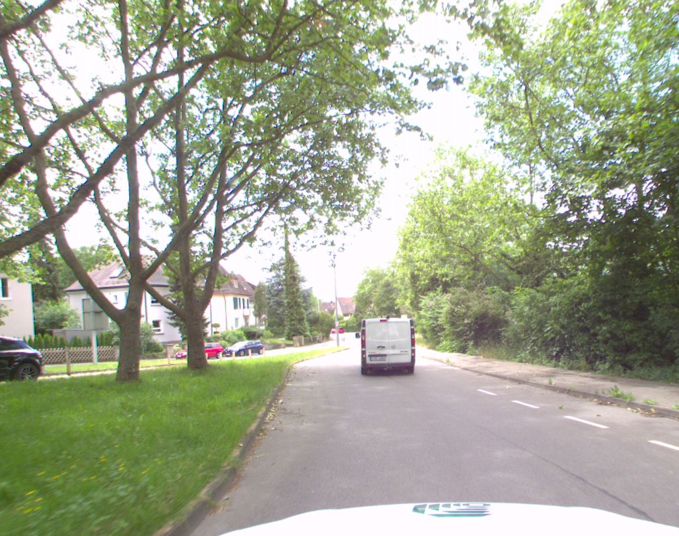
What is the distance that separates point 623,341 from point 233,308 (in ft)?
203

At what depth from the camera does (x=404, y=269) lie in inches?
1648

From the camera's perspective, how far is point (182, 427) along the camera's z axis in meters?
6.27

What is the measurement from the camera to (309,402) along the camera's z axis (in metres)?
10.4

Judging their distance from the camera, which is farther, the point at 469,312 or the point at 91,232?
the point at 469,312

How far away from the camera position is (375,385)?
512 inches

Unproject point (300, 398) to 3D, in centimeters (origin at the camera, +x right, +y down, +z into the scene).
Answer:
(-80, 293, 1110)

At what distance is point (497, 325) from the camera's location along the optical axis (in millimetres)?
22847

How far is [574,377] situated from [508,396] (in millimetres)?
2911

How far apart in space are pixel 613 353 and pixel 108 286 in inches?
2001

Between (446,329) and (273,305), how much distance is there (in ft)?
189

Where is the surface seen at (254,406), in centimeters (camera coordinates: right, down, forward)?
(-151, 257, 929)

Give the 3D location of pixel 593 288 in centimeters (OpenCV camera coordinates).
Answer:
(723, 52, 1257)

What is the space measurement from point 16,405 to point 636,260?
50.5 feet

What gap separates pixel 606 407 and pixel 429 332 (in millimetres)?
27440

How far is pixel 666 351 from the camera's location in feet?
34.1

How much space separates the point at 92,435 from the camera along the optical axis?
6832 mm

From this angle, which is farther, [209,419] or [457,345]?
[457,345]

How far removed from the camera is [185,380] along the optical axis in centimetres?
1424

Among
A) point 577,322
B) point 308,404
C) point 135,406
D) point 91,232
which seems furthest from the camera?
point 91,232

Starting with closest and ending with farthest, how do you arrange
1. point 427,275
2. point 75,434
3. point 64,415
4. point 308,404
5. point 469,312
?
point 75,434 → point 64,415 → point 308,404 → point 469,312 → point 427,275

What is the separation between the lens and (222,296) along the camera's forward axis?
69.2m

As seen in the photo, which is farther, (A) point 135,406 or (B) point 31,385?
(B) point 31,385
